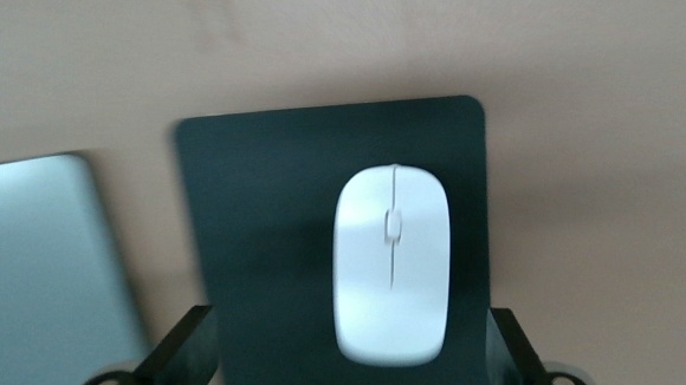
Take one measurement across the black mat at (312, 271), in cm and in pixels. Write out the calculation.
Real size ≈ 16.4 cm
Edges: (203, 280), (488, 258)
Size in the image = √((488 - 203)² + (280 - 258)²) = 286 px
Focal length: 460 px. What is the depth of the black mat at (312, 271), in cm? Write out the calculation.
Depth = focal length · real size / size in the image = 460 · 16.4 / 286 = 26.4 cm
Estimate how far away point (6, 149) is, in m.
0.248
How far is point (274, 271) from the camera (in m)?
0.263
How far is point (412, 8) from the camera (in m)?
0.227
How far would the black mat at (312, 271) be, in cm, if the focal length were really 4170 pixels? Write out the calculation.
Depth = focal length · real size / size in the image = 4170 · 16.4 / 286 = 239.1 cm
